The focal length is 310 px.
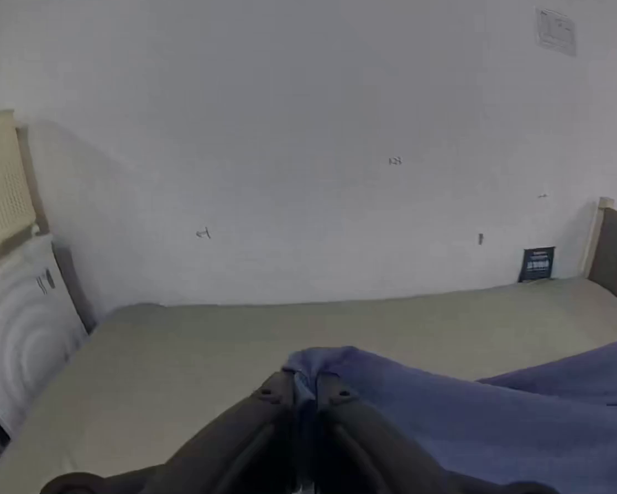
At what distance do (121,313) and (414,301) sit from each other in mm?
1091

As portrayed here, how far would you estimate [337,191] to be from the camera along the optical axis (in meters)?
0.971

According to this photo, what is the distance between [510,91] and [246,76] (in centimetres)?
86.1

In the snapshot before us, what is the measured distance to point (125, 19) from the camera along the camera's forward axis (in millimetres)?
721

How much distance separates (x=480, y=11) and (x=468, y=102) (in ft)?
1.070

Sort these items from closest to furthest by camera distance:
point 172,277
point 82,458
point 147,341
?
point 82,458 → point 147,341 → point 172,277

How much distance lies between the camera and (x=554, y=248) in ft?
3.458

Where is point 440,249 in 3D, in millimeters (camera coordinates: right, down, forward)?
(471, 8, 1052)

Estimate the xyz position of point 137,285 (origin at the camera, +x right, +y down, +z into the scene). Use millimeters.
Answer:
(-668, 152, 1108)

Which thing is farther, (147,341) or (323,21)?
(147,341)

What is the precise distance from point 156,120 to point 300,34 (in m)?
0.517

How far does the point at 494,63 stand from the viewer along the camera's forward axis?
0.793 m

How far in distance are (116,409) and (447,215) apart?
3.816 feet

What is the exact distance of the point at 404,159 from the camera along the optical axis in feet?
3.047

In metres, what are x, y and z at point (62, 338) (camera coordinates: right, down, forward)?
(-0.923, 0.347, 0.909)

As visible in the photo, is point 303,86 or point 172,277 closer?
point 303,86

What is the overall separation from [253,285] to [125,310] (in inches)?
20.84

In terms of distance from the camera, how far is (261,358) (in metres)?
0.836

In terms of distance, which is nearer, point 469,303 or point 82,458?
point 82,458

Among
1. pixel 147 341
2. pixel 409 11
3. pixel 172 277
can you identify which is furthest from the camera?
pixel 172 277

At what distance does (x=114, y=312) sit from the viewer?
3.482 feet

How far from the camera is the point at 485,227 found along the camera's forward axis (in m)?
1.021

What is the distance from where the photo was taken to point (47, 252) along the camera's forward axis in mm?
889
